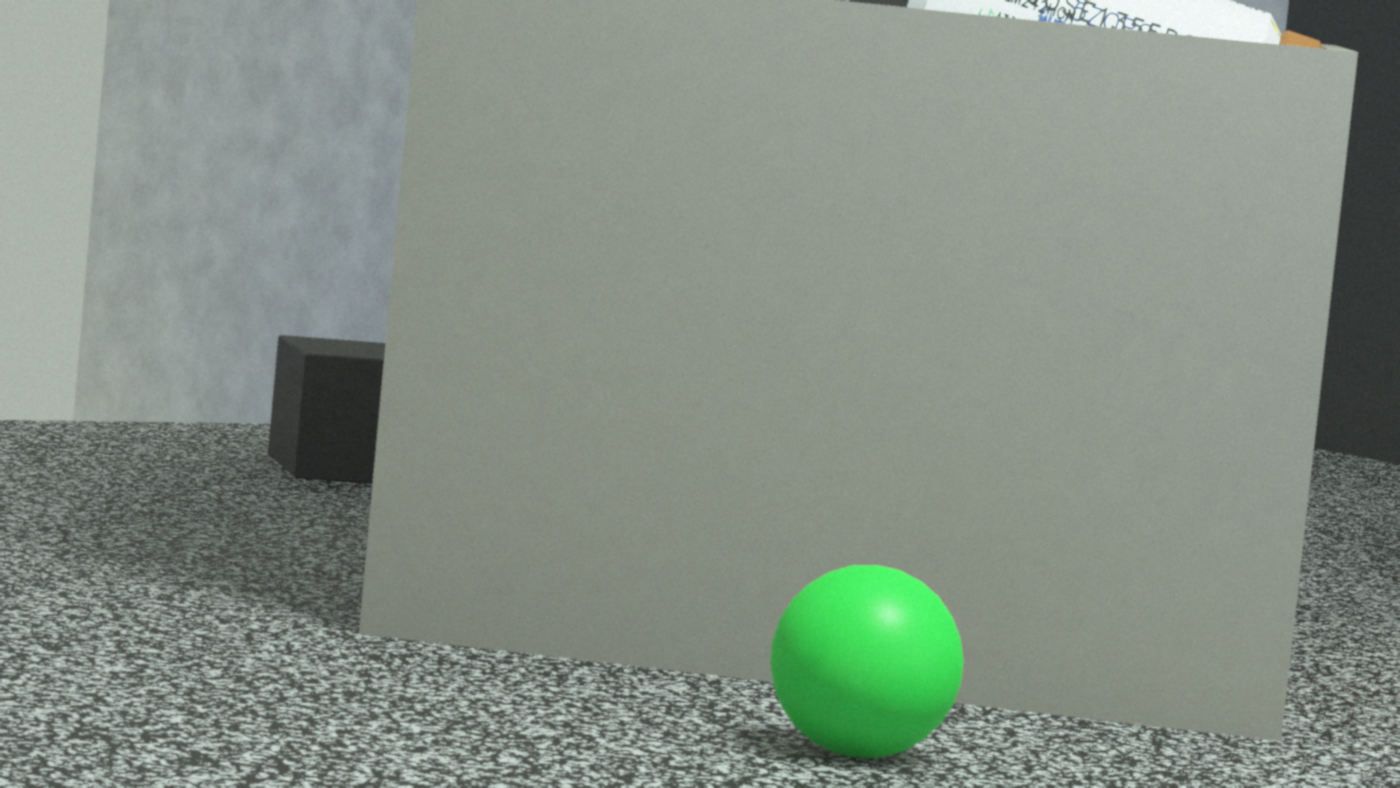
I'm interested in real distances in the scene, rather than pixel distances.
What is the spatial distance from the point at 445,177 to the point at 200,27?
5.43 meters

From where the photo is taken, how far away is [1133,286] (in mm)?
1443

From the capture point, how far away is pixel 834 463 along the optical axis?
145.9 centimetres

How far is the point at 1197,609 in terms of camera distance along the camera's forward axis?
1.45 m

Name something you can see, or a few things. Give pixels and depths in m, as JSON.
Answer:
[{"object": "ball", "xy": [866, 661], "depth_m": 1.311}]

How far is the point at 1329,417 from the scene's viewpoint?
2.46 metres

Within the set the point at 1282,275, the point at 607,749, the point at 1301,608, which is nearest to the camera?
the point at 607,749

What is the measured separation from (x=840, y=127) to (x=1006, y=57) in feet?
0.19

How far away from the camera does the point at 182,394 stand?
686.6cm

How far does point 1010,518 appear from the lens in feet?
4.77

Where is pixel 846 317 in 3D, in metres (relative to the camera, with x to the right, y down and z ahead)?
(0.047, -0.024, 1.455)

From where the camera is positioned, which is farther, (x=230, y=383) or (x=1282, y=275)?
(x=230, y=383)

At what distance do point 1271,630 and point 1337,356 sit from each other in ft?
3.37

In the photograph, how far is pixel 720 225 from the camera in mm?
1457

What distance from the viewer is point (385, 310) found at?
258.32 inches

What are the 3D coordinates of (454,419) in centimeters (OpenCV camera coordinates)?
(-8.0, 0.8, 147.3)

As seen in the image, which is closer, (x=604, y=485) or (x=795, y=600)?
(x=795, y=600)

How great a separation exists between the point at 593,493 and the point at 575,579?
29 mm
